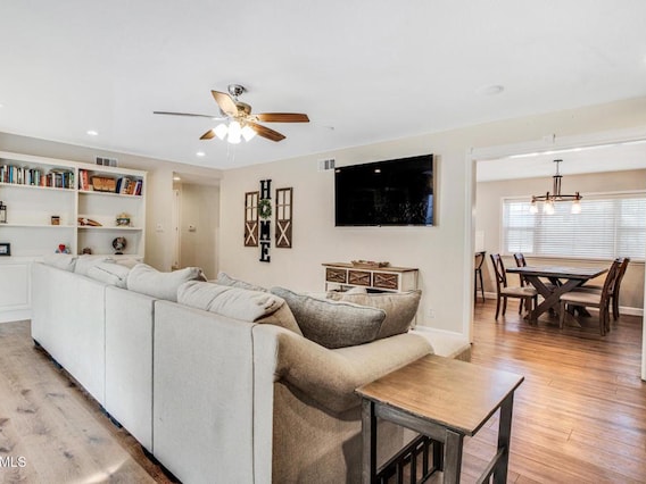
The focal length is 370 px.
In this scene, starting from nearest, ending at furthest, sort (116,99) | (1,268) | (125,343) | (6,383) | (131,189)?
1. (125,343)
2. (6,383)
3. (116,99)
4. (1,268)
5. (131,189)

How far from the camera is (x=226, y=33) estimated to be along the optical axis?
2.33 m

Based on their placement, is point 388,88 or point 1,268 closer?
point 388,88

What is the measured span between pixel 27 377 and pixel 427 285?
13.4 ft

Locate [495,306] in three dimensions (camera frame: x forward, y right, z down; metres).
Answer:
(6.82, 3.14, 1.18)

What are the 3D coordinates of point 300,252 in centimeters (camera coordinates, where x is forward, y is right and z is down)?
(593, -37, 18)

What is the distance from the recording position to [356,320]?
5.35 feet

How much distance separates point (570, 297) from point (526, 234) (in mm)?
2566

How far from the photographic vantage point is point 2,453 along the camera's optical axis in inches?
74.0

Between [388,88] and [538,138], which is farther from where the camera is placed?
[538,138]

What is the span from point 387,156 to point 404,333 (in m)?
3.45

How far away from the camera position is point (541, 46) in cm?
252

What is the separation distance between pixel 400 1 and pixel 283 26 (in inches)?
28.0

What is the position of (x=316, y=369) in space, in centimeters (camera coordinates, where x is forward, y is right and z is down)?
(129, -2, 45)

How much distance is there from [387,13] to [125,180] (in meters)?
4.89

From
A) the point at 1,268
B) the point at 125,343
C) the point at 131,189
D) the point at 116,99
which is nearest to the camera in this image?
the point at 125,343

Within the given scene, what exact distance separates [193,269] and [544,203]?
22.8ft

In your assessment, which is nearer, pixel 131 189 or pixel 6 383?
pixel 6 383

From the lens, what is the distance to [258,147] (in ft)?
17.7

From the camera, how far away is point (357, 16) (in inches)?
85.4

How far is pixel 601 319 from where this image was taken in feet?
15.6

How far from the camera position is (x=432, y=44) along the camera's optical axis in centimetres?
250

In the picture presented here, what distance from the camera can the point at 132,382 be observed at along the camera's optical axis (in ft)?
6.50
